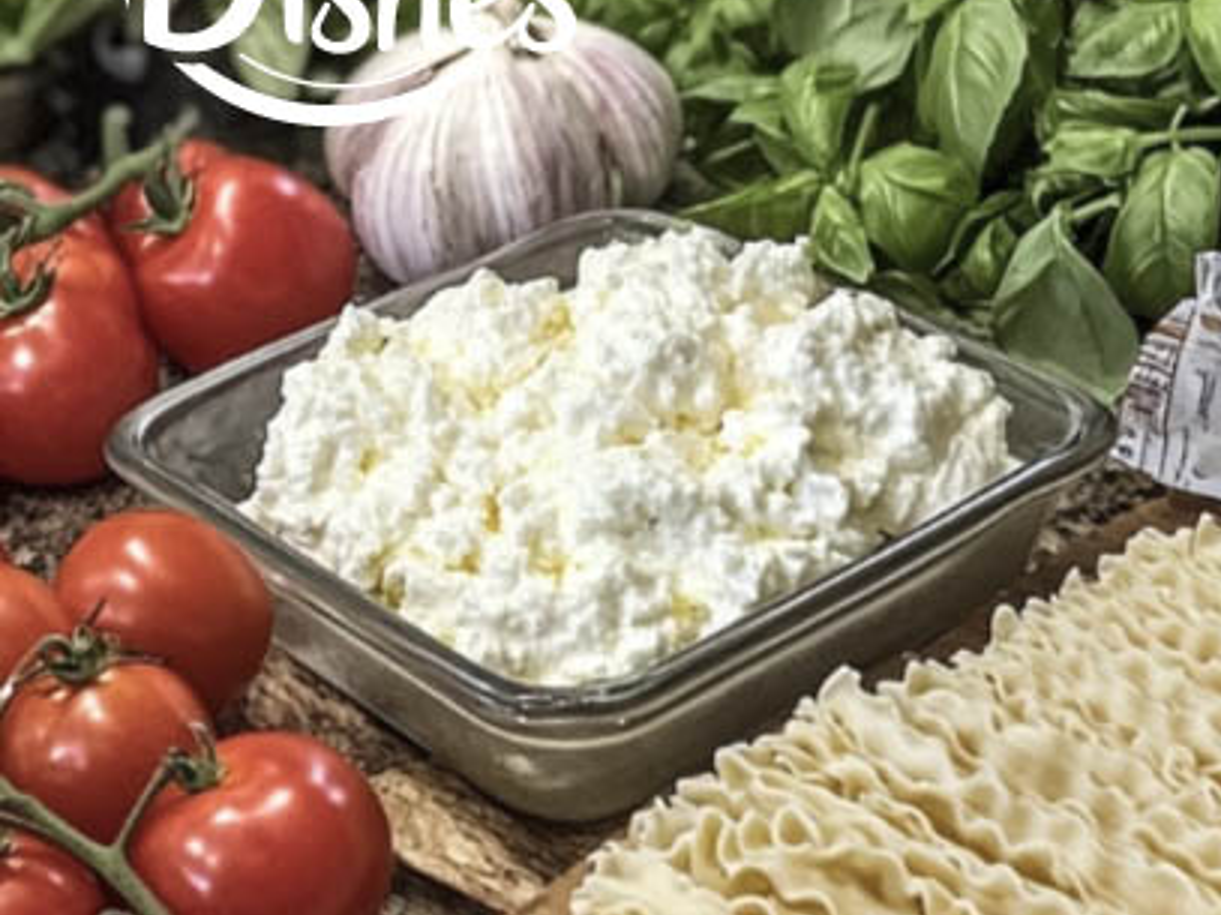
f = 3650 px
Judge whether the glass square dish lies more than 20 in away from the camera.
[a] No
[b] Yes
[b] Yes
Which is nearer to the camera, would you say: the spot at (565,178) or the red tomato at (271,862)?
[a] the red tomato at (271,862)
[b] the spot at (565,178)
[a] the red tomato at (271,862)
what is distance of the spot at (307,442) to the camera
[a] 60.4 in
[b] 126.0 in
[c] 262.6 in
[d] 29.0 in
[d] 29.0 in
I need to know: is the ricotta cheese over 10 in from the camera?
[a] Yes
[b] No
[a] Yes
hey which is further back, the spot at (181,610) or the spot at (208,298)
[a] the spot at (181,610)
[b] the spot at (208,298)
[b] the spot at (208,298)
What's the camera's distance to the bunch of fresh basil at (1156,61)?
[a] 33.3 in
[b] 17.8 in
[a] 33.3 in
